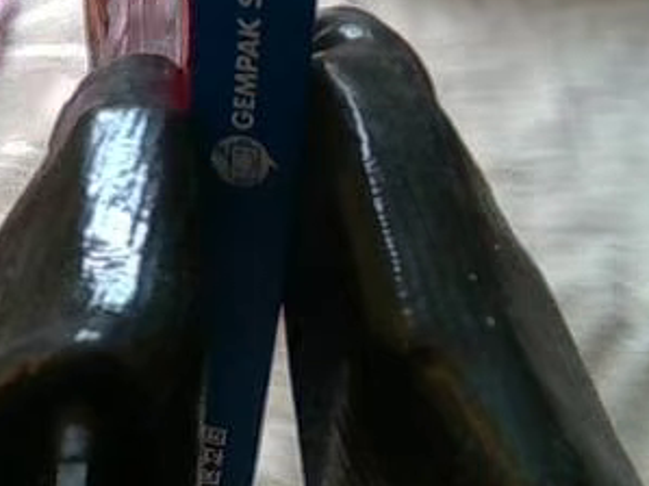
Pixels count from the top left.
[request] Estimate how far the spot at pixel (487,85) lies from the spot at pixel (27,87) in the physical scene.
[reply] Roughly 13.5 in.
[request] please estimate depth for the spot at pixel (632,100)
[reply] Looks like 23.5 in.
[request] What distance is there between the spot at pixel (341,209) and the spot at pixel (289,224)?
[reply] I'd say 0.5 in.
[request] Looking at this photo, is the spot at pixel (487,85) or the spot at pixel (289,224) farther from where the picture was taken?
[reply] The farther one is the spot at pixel (487,85).
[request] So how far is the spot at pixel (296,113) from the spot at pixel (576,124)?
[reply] approx 21.4 in
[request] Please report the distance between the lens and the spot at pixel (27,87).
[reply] Its depth is about 25.2 in.
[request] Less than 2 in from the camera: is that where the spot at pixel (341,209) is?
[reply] no
